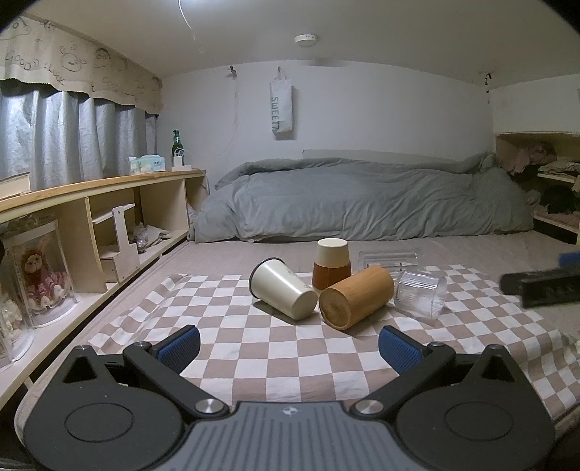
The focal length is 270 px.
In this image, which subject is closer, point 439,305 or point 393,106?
point 439,305

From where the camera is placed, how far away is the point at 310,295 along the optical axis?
16.51 inches

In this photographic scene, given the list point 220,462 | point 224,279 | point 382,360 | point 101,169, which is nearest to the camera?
point 220,462

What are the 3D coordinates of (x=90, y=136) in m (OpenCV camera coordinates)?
(-0.803, -0.512, 0.774)

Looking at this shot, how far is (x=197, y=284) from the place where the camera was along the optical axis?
0.566 meters

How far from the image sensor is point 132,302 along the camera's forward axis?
0.552m

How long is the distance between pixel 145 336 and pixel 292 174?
1087 millimetres

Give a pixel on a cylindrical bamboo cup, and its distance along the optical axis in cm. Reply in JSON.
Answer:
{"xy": [355, 297], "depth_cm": 38.0}

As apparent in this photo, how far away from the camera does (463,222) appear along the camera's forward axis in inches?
44.38

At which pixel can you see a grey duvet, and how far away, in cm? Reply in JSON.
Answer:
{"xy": [363, 199], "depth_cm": 116.8}

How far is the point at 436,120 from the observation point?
1.328 metres

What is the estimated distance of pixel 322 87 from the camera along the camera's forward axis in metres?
1.286

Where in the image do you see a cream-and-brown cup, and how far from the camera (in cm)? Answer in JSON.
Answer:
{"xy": [332, 266], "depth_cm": 46.7}

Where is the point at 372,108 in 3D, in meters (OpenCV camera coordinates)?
(0.476, -0.897, 1.326)

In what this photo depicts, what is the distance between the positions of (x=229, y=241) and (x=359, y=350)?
2.950 feet

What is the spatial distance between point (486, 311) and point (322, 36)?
51.85 inches

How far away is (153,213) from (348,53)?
1.331m

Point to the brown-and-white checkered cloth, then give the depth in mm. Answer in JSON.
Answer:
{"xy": [254, 348], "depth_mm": 365}

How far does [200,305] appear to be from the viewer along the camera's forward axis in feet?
1.569

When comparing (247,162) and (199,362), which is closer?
(199,362)

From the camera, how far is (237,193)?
3.796 ft
